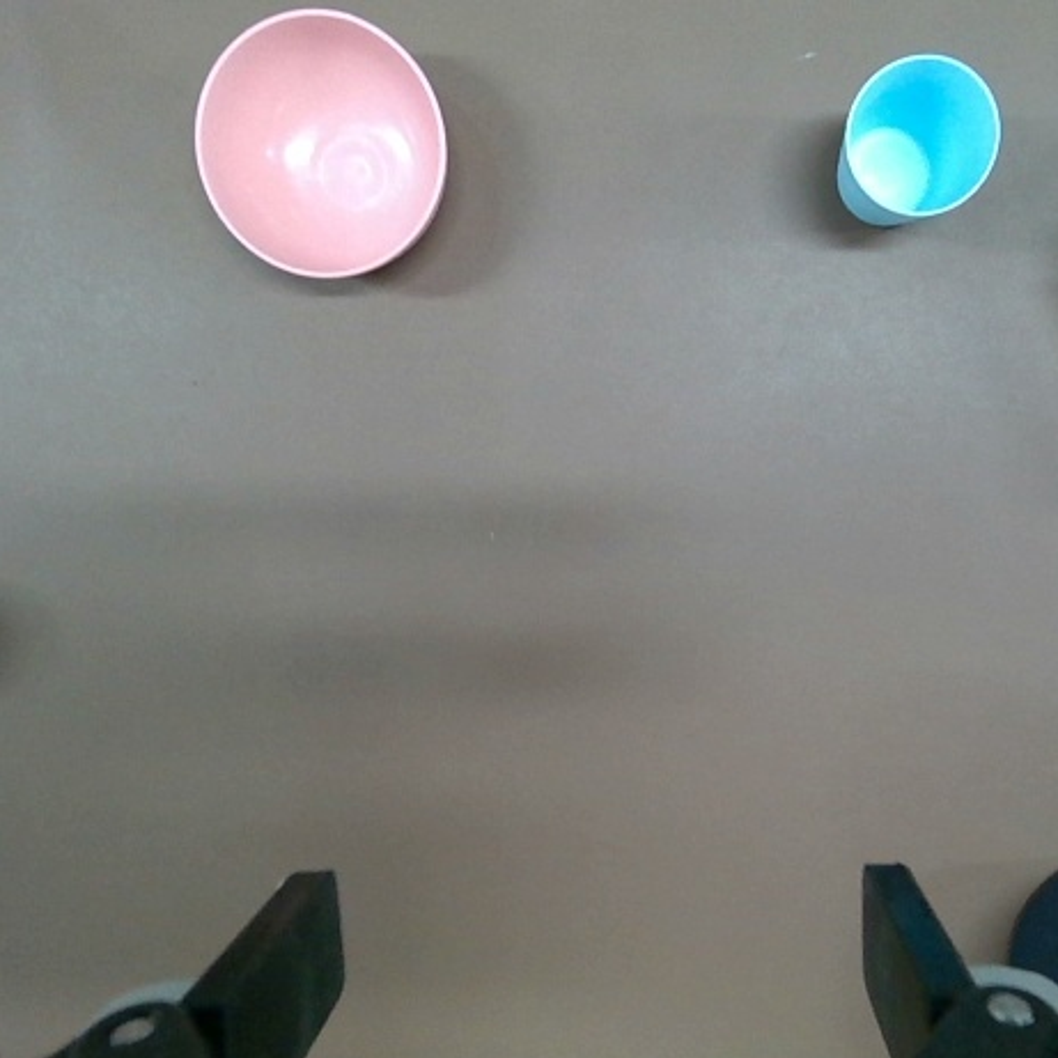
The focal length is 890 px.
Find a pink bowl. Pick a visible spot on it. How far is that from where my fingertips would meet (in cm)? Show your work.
Where the fingertips would meet: at (605, 877), depth ≈ 16.4 cm
Pink bowl: at (320, 125), depth ≈ 49.6 cm
Ahead = object depth - fingertip depth = 49.6 - 16.4 = 33.2 cm
Right of the fingertips ≈ -18.3 cm
Down from the fingertips ≈ -30.2 cm
Straight-line distance = √(ahead² + right² + down²) = √(33.2² + (-18.3)² + (-30.2)²) = 48.5 cm
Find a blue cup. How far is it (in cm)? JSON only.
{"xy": [921, 138], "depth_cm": 50.0}
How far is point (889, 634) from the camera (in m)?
0.562
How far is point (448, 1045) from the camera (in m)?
0.618
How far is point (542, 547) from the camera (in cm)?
55.4
